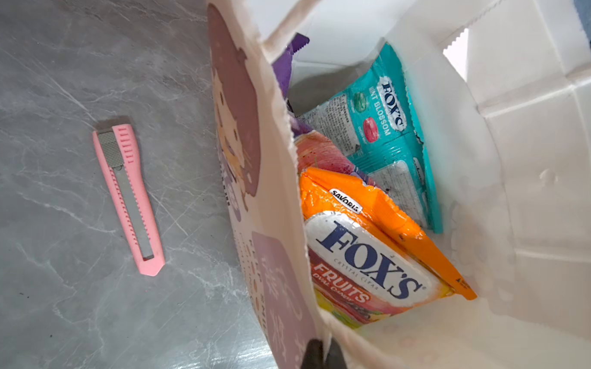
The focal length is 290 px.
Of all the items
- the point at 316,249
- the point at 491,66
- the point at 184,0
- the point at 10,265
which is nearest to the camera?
the point at 491,66

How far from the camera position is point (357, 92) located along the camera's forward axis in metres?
0.229

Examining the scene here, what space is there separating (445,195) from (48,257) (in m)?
0.357

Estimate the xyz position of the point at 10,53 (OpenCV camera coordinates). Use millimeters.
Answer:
(-261, -113, 299)

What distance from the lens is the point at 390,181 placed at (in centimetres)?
22.4

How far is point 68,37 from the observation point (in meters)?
0.310

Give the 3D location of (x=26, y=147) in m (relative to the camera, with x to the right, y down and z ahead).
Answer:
(-0.247, -0.032, 0.297)

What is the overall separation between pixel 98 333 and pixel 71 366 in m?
0.034

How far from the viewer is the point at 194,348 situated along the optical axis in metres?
0.320

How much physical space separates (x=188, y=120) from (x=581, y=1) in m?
0.728

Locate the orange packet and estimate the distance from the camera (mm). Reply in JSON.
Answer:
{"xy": [368, 259], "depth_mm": 179}

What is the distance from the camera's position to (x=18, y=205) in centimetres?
29.4

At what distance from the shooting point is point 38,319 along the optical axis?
29.2 cm

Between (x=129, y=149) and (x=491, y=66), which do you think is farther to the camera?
(x=129, y=149)

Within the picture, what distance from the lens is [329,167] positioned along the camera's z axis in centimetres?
17.8

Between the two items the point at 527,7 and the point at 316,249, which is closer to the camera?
the point at 527,7

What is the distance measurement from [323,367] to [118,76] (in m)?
0.338

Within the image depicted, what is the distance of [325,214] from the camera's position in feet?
0.545
